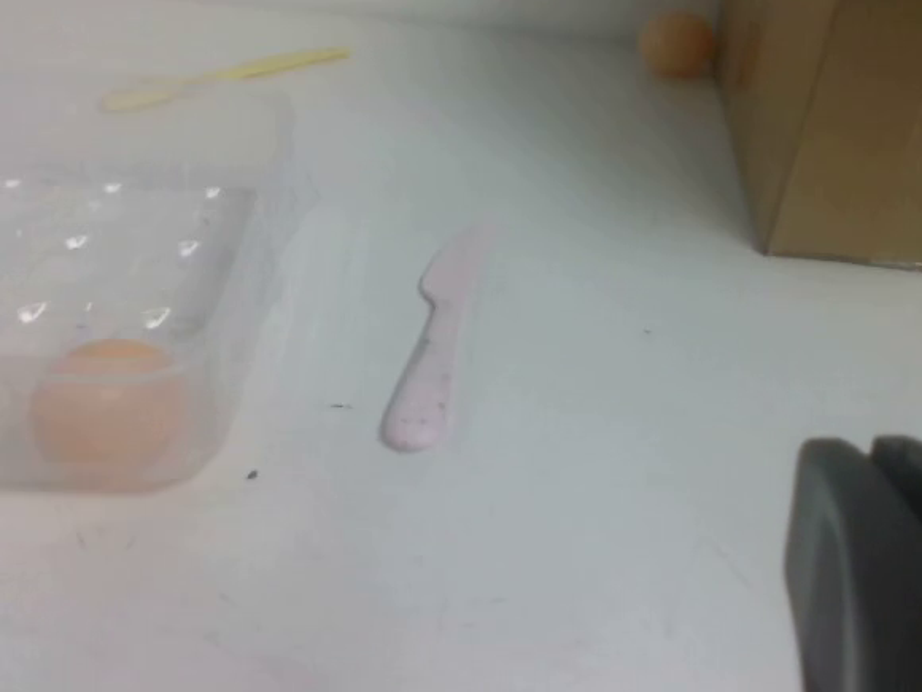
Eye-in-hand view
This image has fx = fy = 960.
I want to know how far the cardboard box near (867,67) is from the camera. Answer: 407 mm
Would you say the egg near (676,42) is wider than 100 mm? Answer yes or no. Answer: no
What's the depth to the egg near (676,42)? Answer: 628 mm
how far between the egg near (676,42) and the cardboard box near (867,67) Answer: 237 mm
